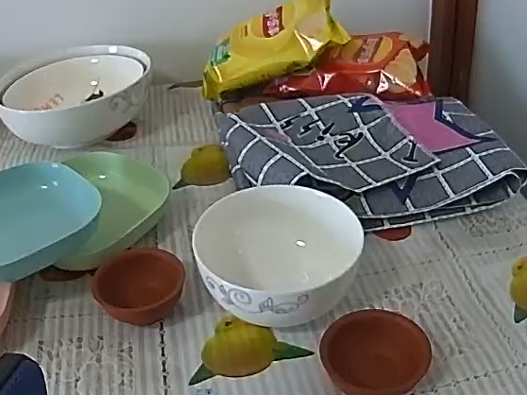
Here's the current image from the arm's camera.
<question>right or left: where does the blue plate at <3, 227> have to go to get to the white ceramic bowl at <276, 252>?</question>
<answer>right</answer>
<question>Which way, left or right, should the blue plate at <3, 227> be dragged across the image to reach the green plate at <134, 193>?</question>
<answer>right</answer>
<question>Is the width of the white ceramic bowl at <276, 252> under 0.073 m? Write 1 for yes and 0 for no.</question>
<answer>0</answer>
